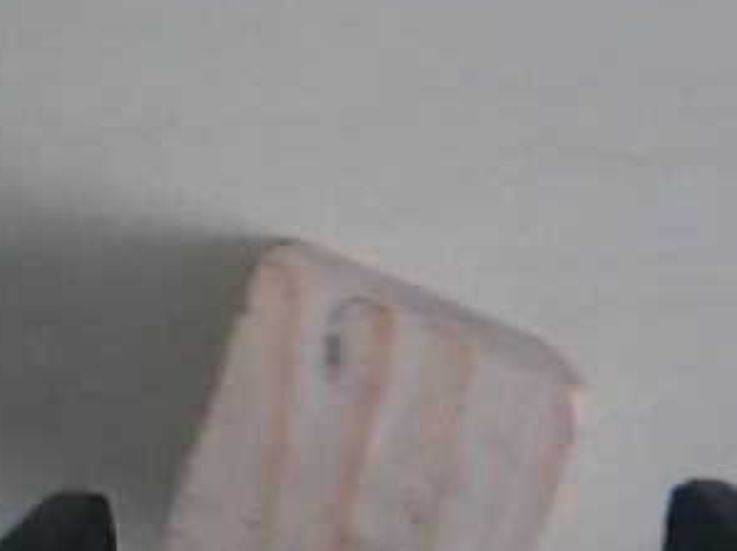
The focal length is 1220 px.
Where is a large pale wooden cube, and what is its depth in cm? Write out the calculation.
Location: (370, 477)
Opposite edges: (209, 413), (536, 537)
Apparent span = √((536 - 209)² + (537 - 413)²) = 350 px
Real span ≈ 4.8 cm
Depth = focal length · real span / apparent span = 1220 · 4.8 / 350 = 16.7 cm
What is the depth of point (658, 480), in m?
0.216
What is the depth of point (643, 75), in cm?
21.3
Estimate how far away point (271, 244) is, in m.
0.219
